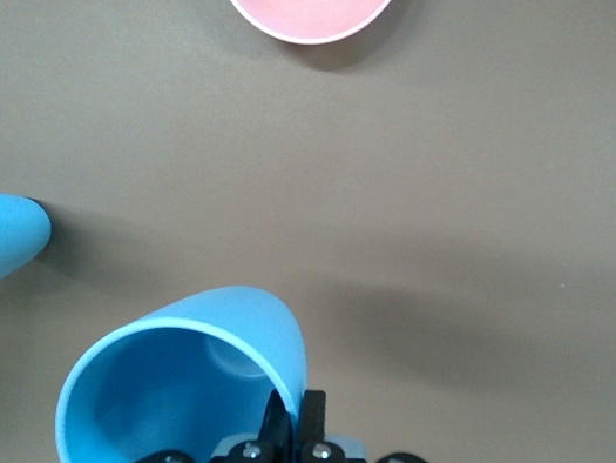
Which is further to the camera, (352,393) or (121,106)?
(352,393)

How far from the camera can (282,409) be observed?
140 mm

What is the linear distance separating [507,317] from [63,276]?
0.41m

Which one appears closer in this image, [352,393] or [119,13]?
[119,13]

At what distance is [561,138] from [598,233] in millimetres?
89

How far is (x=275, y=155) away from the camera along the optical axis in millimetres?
392

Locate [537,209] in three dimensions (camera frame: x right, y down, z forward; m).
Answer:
(0.196, -0.018, 0.377)

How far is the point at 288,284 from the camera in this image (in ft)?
1.36

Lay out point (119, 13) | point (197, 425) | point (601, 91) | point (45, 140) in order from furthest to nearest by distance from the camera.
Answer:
1. point (45, 140)
2. point (119, 13)
3. point (601, 91)
4. point (197, 425)

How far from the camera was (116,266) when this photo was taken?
0.43 meters

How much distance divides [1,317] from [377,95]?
41.2 cm

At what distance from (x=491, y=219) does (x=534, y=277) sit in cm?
6.7

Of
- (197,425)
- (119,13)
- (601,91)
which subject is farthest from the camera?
(119,13)

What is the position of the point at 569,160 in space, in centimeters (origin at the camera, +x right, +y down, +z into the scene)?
(21.7, -5.9, 36.6)

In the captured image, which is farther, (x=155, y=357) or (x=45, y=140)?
(x=45, y=140)

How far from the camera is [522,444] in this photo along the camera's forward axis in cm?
42.1

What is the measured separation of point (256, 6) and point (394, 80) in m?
0.12

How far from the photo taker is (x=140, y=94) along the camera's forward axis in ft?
1.29

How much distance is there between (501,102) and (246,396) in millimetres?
298

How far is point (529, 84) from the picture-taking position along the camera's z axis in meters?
0.36

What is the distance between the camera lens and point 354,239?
399mm

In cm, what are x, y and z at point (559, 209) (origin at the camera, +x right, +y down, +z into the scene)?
(21.3, -1.8, 37.5)

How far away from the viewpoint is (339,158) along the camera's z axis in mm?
387
